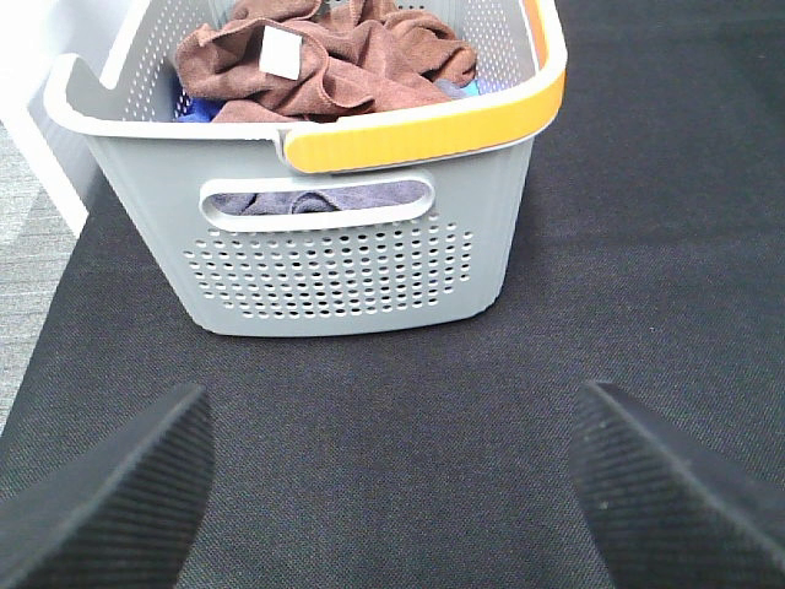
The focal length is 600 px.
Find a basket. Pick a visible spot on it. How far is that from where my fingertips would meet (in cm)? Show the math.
Where the fingertips would meet: pixel (389, 426), depth ≈ 12.1 cm
Basket: pixel (423, 263), depth ≈ 36.3 cm
Forward = object depth − fingertip depth = 36.3 − 12.1 = 24.2 cm
Right of the fingertips ≈ 2.0 cm
Down from the fingertips ≈ -3.4 cm
Distance = √(forward² + right² + down²) = √(24.2² + 2.0² + (-3.4)²) = 24.5 cm
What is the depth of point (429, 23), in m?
0.546
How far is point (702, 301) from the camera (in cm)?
43.3
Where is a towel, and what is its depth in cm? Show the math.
Position in the image: (372, 55)
Edges: (176, 62), (475, 58)
Size in pixels = √((475 − 176)² + (62 − 58)²) = 299 px
True size ≈ 24.8 cm
Depth = focal length × true size ÷ size in pixels = 600 × 24.8 ÷ 299 = 49.8 cm
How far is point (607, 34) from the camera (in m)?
0.664
